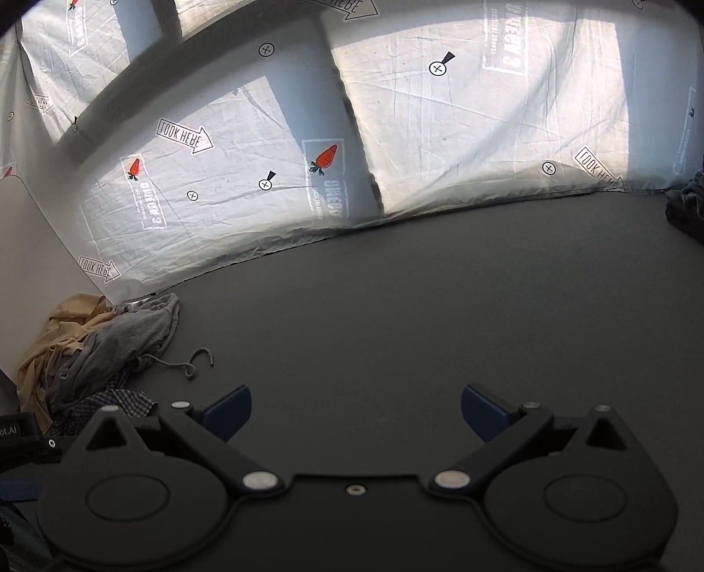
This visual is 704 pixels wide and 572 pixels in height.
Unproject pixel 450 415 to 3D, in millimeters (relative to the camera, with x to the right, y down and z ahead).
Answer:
(92, 111, 308)

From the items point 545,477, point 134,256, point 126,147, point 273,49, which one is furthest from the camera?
point 134,256

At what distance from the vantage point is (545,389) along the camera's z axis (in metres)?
0.29

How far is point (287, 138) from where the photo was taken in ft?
1.82

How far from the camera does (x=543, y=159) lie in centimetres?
53.9

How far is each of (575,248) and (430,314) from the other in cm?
26.4

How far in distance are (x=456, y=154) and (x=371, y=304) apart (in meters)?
0.33

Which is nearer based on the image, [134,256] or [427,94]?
[427,94]

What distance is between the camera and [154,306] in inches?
26.72

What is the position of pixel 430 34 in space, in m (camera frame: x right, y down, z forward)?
(0.117, -0.444, 0.390)

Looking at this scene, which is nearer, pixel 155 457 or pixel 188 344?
pixel 155 457

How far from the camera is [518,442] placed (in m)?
0.07

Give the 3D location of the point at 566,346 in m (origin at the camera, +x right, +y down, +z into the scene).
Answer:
(0.235, 0.047, 0.316)

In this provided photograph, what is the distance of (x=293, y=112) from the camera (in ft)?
1.69

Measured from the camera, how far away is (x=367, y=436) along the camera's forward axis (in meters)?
0.32

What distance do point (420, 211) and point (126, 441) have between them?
63.0cm

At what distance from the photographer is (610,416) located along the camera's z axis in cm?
6.8

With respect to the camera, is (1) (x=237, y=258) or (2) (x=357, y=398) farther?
(1) (x=237, y=258)

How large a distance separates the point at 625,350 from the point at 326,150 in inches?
22.69

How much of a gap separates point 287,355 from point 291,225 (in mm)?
354

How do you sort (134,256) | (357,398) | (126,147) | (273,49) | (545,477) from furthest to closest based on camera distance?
1. (134,256)
2. (126,147)
3. (273,49)
4. (357,398)
5. (545,477)

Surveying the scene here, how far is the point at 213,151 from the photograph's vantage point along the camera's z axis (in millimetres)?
576

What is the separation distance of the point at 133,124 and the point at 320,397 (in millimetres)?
706
